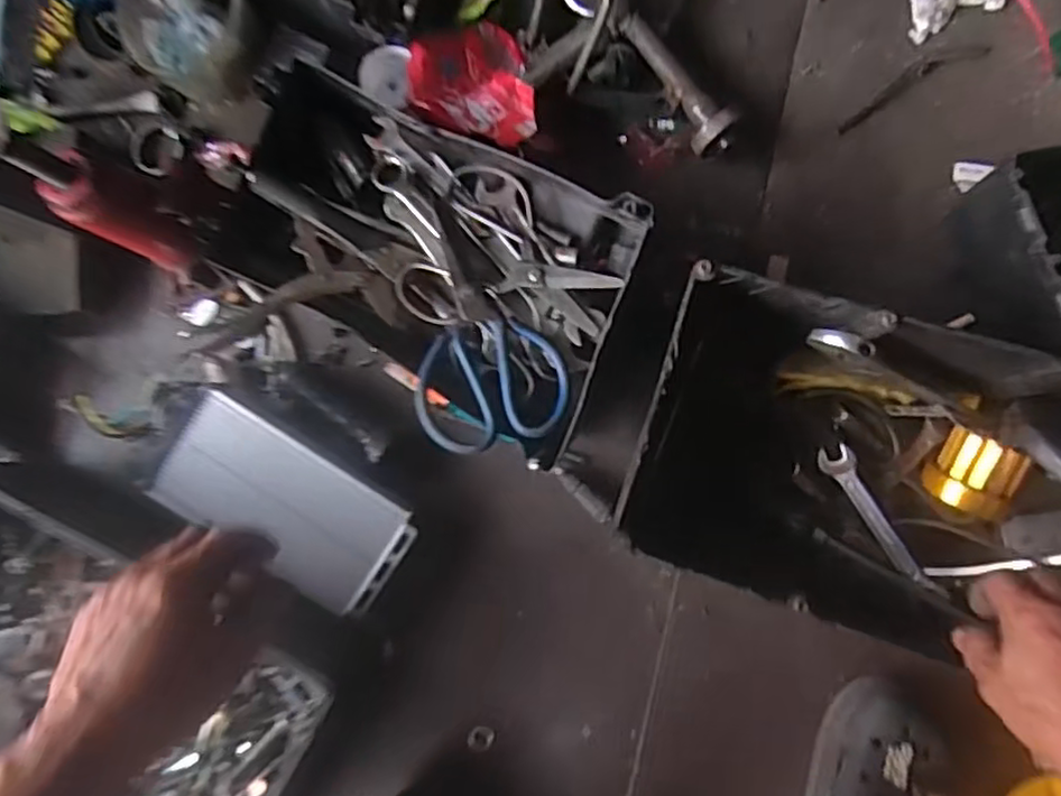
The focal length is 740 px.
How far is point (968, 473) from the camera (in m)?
0.535
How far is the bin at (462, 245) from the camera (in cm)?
64.8
